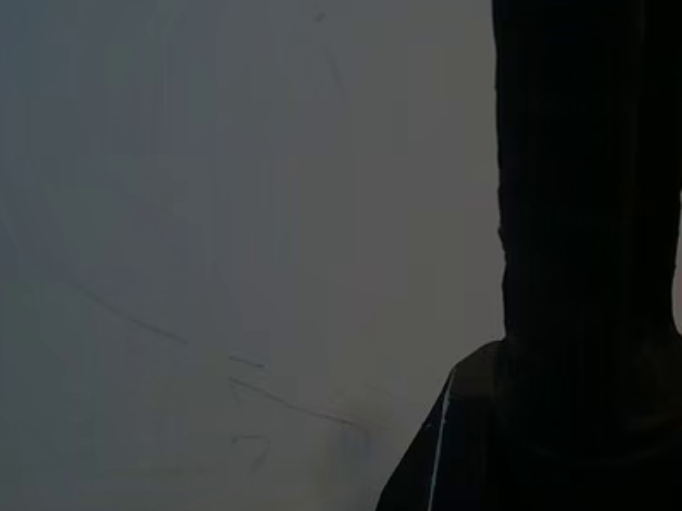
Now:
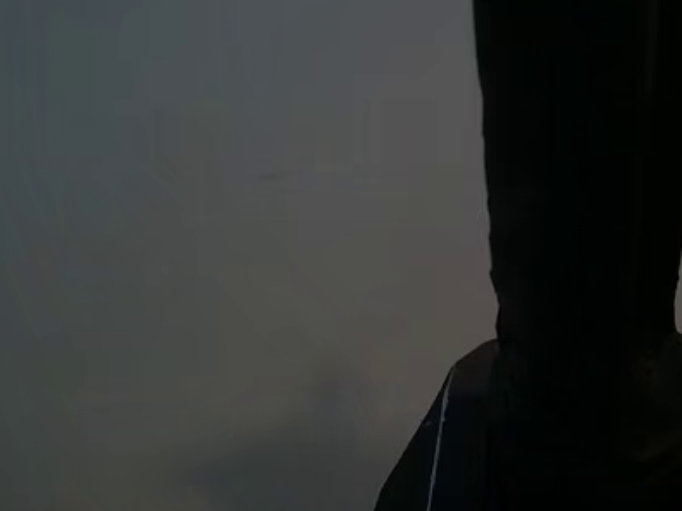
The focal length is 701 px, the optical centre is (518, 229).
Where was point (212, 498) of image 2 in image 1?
out of view
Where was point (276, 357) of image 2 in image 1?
out of view
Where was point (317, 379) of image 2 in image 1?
out of view
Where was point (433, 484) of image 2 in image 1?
on the gripper
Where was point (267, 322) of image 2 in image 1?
out of view
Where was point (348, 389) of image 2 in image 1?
out of view
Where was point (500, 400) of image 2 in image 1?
on the gripper
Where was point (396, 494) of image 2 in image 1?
on the gripper
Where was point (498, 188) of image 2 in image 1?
on the gripper
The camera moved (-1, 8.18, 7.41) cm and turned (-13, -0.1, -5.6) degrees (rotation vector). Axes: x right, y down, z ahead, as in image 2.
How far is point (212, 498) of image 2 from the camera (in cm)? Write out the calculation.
Match in image 1: out of view, so can't triangulate
Depth by eye ≈ 38.2 cm
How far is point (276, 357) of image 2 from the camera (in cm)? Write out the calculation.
Match in image 1: out of view, so can't triangulate
Depth by eye ≈ 33.1 cm
